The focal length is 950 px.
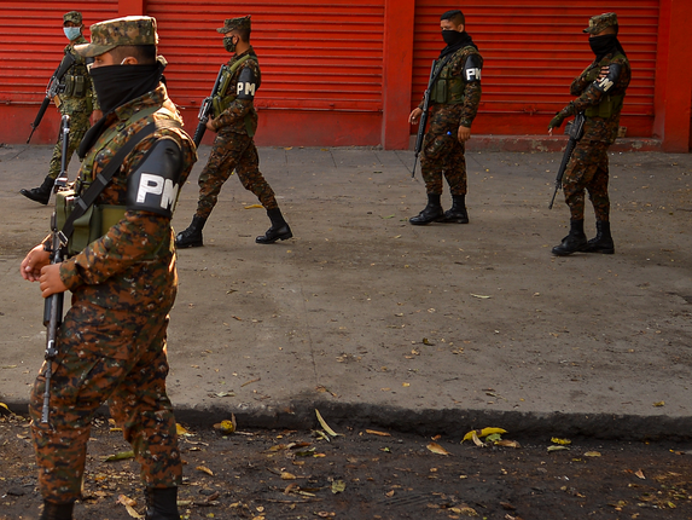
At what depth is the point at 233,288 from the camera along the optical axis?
6.62 m

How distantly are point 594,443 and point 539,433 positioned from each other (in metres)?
0.26

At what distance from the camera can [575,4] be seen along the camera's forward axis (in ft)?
45.4

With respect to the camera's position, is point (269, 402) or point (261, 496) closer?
point (261, 496)

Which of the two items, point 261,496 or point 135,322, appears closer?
point 135,322

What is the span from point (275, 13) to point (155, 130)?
36.7ft

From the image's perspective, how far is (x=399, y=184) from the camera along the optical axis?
1125 centimetres

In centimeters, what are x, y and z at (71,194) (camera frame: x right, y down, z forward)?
(-94, -23, 324)

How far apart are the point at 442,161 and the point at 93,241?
6.01 m

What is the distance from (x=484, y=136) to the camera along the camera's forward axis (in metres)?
13.9

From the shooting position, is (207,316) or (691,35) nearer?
(207,316)

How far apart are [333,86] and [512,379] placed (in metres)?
9.70

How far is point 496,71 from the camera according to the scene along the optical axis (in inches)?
551

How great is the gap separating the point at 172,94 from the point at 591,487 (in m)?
10.9

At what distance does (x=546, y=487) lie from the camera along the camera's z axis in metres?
4.00

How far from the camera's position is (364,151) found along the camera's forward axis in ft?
45.1

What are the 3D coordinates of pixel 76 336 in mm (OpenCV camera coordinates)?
(-880, 251, 3074)

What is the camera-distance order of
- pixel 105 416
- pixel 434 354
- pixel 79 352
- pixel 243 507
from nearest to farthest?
pixel 79 352 → pixel 243 507 → pixel 105 416 → pixel 434 354

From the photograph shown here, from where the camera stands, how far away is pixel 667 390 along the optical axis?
4953 mm

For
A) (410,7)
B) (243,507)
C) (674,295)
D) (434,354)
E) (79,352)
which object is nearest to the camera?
(79,352)

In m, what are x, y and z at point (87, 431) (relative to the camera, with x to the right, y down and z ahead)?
(-0.87, 0.58, 3.17)

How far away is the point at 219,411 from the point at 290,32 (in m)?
10.2

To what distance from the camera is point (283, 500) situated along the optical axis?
12.4 ft
